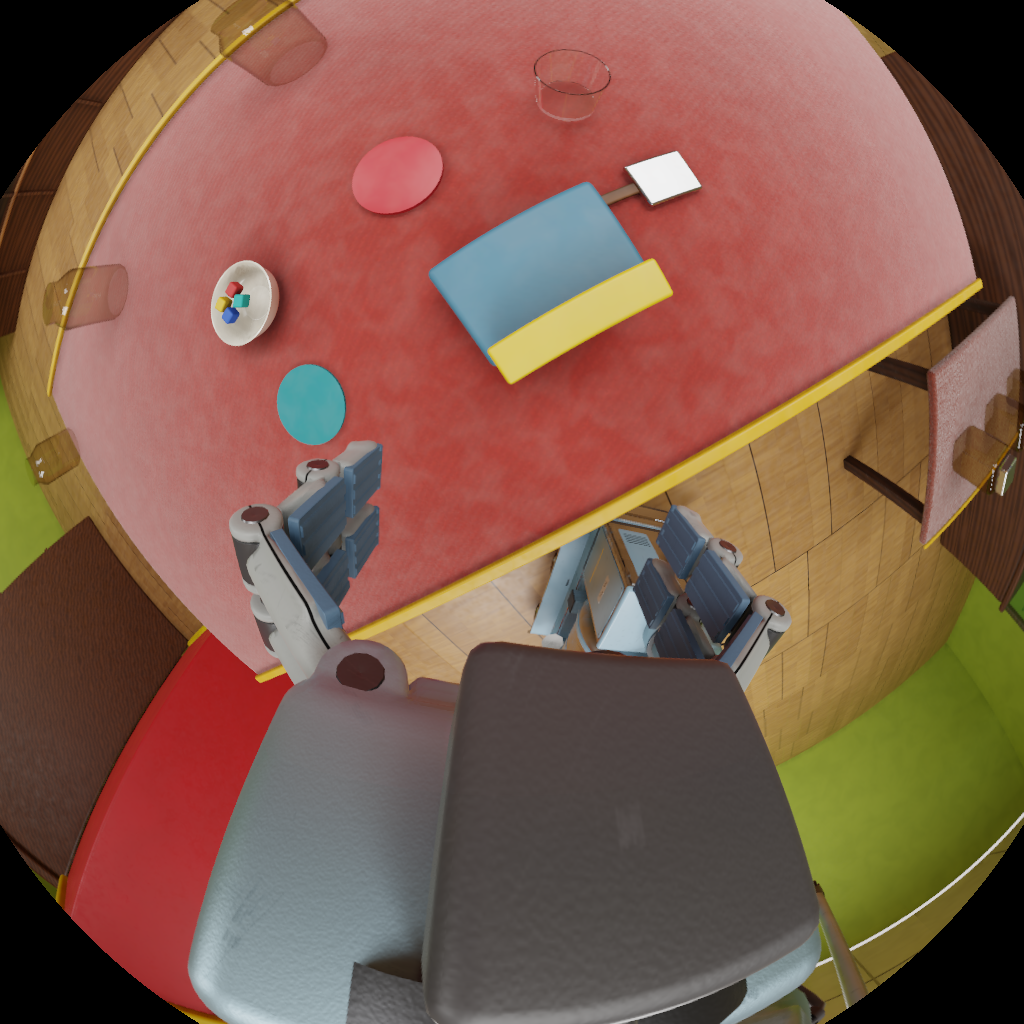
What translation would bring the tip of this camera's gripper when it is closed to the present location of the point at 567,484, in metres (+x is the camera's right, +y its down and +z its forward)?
(0.074, -0.044, 0.352)

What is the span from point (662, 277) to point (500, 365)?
17.2cm

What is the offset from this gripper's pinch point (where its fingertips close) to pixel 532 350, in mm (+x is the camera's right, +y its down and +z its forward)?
(14, -148, 148)

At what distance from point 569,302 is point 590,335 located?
0.035 m

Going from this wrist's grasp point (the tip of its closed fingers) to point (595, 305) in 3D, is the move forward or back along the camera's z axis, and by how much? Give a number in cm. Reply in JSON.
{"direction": "forward", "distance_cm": 12.6}

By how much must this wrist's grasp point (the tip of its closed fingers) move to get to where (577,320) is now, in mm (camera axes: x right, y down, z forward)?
(54, -173, 133)

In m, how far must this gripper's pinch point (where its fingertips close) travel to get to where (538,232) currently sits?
0.311

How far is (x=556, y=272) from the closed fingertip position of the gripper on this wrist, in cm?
28.9

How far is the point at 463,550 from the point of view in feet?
1.839

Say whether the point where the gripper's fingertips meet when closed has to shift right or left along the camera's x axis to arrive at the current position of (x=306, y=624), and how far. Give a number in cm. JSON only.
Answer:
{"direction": "left", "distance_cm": 4.2}

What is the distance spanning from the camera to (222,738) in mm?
1157

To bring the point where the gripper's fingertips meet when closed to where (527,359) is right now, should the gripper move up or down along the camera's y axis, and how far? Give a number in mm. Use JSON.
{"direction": "up", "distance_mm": 141}

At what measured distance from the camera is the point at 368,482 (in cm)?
12.5

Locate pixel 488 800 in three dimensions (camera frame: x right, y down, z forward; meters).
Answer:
(-0.002, 0.019, 0.019)

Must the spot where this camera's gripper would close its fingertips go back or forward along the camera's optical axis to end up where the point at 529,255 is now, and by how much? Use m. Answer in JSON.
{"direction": "forward", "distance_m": 0.145}

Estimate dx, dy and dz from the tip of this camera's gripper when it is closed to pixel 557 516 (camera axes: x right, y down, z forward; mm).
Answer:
(63, 1, 377)

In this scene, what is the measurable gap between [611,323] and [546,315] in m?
0.058

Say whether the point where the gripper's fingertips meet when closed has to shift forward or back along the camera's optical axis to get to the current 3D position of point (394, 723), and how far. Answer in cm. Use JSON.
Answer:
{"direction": "back", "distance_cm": 10.9}

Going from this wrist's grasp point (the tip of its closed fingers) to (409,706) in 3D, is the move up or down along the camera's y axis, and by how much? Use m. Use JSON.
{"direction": "down", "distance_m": 0.023}

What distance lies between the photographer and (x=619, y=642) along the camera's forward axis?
908mm
